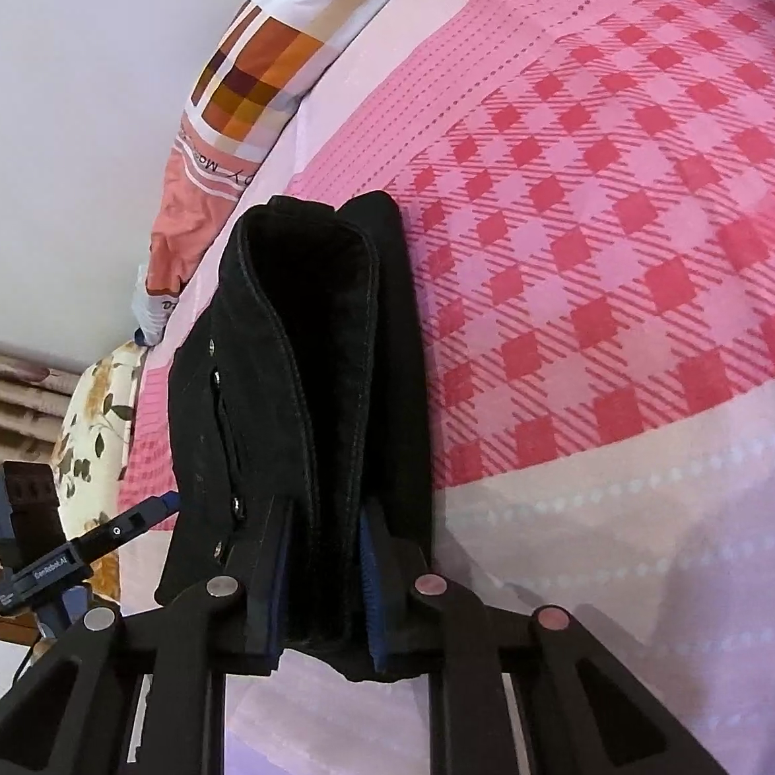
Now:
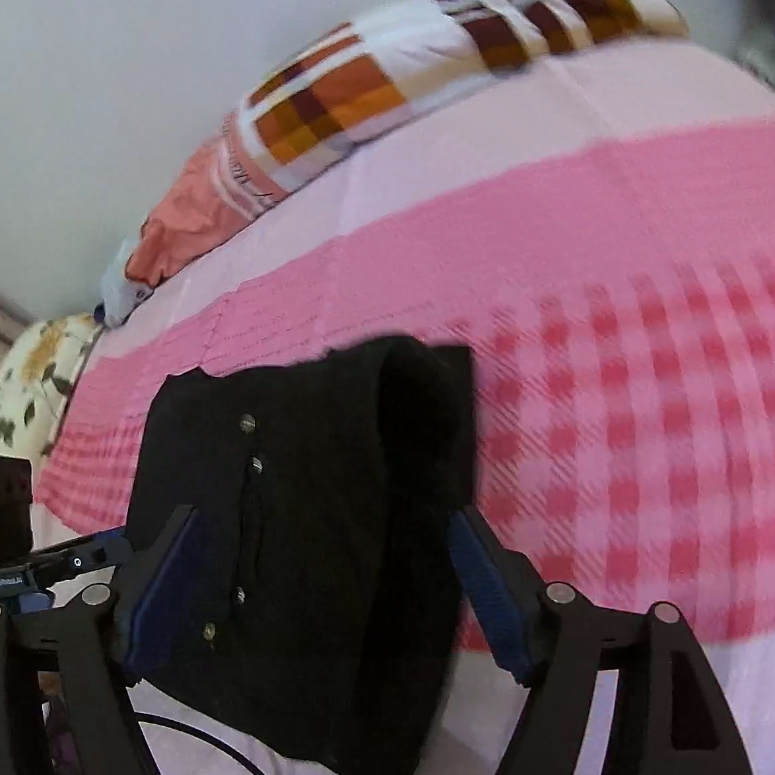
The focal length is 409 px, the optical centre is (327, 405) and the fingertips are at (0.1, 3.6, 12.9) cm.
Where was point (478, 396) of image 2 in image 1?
[412, 233]
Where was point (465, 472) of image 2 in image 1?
[405, 306]
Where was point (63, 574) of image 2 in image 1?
[105, 546]
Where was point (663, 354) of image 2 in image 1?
[566, 111]
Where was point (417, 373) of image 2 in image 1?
[313, 232]
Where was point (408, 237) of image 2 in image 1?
[344, 145]
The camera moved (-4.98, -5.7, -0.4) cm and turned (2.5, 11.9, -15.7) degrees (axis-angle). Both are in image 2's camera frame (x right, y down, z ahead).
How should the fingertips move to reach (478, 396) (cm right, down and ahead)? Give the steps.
Same point in image 1: (412, 233)
Lens distortion: too large to triangulate
Depth by eye ≈ 18.2 cm
Right of the camera ≈ 7.0 cm
Down from the camera ≈ -0.4 cm
Offset = (right, down, depth) − fingertips = (7.0, -0.4, 18.2) − (0.1, 3.6, 12.9) = (6.9, -4.0, 5.3) cm
Between the fingers? no
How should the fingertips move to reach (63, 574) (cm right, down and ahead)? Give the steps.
Same point in image 1: (105, 546)
Lens distortion: too large to triangulate
Depth by eye ≈ 20.0 cm
Right of the camera ≈ -16.6 cm
Down from the camera ≈ 10.6 cm
Offset = (right, down, depth) − fingertips = (-16.6, 10.6, 20.0) − (0.1, 3.6, 12.9) = (-16.7, 7.0, 7.1) cm
Between the fingers? no
